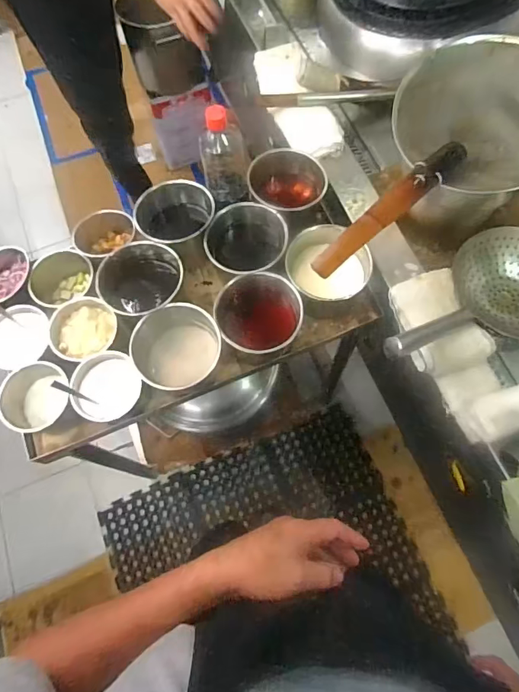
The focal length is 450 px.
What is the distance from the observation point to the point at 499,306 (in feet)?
2.74

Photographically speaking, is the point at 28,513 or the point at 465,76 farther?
the point at 28,513

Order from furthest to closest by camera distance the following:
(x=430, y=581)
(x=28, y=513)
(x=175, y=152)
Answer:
(x=175, y=152), (x=28, y=513), (x=430, y=581)

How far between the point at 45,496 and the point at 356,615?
3.435 feet

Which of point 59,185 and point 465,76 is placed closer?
point 465,76

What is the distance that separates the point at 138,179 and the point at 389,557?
144.4cm

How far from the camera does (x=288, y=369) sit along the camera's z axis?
1336 millimetres

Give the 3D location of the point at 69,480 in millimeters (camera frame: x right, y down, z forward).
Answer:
(-659, 465, 1565)

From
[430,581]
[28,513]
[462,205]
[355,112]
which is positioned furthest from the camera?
[28,513]

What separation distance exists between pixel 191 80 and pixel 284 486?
138.7cm

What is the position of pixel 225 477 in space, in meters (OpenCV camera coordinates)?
(-0.106, 0.409, 1.407)

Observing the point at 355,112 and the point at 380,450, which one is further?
the point at 380,450

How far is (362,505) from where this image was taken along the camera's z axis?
4.462 ft

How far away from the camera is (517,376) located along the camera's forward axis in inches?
32.52

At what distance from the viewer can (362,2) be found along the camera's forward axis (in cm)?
101.8

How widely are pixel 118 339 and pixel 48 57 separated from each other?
940 millimetres

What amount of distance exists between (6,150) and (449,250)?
1807mm

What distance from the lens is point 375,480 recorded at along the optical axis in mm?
1382

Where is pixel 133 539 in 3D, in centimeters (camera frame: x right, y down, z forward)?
(-38.1, 58.3, 135.9)

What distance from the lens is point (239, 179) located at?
844mm

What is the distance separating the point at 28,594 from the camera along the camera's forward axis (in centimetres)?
128.3

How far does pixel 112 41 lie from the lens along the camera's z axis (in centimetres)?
124.9

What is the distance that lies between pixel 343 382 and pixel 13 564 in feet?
3.78
